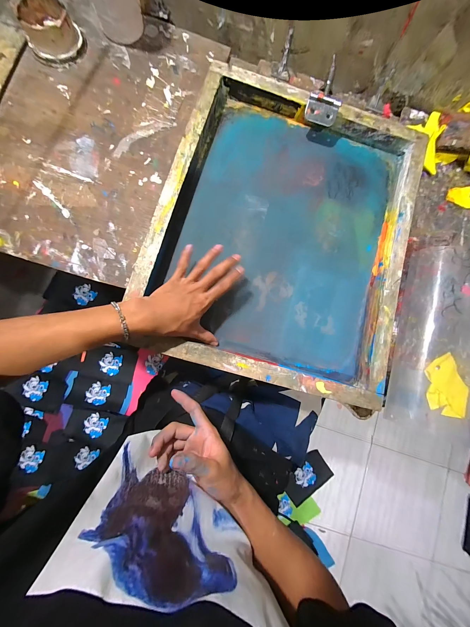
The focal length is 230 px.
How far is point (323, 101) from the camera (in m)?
0.43
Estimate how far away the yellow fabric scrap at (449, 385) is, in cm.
44.0
